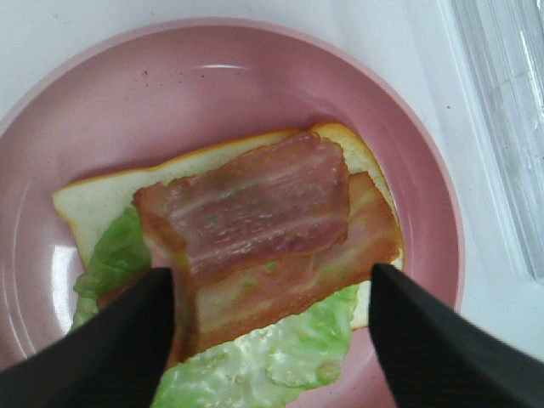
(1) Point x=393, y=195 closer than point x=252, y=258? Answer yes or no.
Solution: no
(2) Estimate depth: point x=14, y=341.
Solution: About 6.7 inches.
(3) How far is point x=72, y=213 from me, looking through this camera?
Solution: The camera is 6.4 inches from point x=72, y=213.
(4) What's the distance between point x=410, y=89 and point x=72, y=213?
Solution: Approximately 6.6 inches.
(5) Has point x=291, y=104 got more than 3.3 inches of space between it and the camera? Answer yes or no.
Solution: yes
